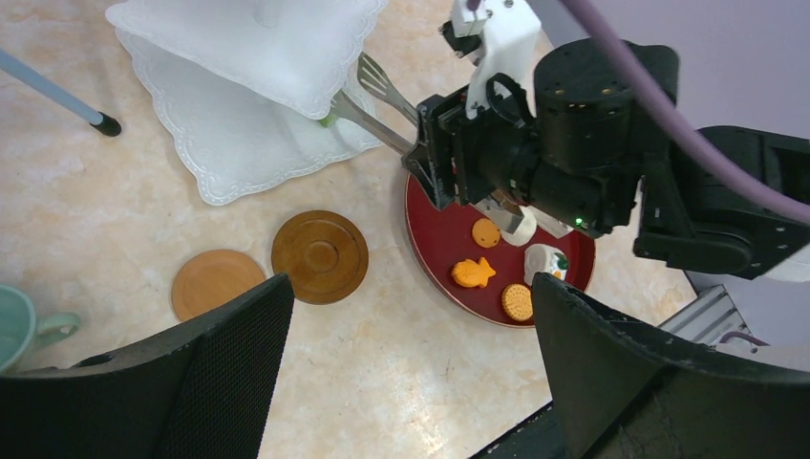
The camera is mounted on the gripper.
An arm moving in from the image's right side grabs the first object it reaches horizontally. Which is it, the teal cup or the orange fish?
Answer: the orange fish
In this frame rotated by 180 degrees, is the orange fish to the right or left of the teal cup?
Answer: left
With a depth crop keeping only points farther than some threshold, which of the teal cup or the orange fish could be kept while the other is removed?
Answer: the orange fish
If this scene were split into depth-ordered layers for compositing, would the layer for the teal cup sit above the layer for the orange fish?
Answer: yes
